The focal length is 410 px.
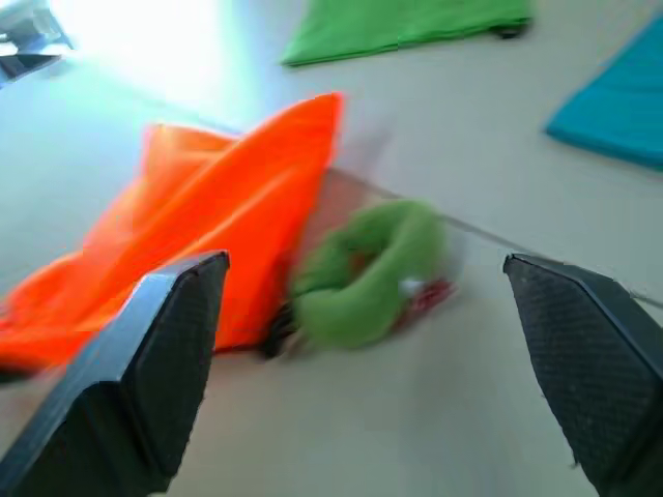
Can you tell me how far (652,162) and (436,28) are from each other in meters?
0.20

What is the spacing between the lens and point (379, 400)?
0.15 metres

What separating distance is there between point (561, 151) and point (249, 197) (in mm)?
164

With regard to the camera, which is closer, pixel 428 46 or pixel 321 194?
pixel 321 194

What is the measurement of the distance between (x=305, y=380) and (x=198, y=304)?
9.5 centimetres

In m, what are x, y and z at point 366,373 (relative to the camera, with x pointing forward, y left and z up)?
(0.159, -0.016, -0.049)

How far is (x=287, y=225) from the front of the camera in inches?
7.55

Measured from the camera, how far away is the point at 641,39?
0.25 meters

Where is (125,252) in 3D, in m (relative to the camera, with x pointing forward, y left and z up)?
(0.186, 0.092, -0.002)

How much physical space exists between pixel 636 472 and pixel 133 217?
21.3cm

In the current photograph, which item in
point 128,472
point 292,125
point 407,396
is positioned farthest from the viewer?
point 292,125

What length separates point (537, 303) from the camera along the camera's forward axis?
0.09 m

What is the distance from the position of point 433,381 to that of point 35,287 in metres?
0.19

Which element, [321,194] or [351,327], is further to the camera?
[321,194]

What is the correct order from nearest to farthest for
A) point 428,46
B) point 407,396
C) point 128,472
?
point 128,472
point 407,396
point 428,46

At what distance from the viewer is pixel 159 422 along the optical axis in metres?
0.06

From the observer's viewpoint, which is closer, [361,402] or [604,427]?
[604,427]

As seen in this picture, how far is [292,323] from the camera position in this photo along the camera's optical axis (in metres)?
0.17

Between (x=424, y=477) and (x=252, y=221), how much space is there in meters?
0.12

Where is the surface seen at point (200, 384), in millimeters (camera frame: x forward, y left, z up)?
(79, 24, -27)

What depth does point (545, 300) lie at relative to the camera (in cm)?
8.4

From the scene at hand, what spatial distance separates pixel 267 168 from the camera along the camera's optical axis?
0.21 metres

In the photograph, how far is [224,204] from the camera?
7.91 inches
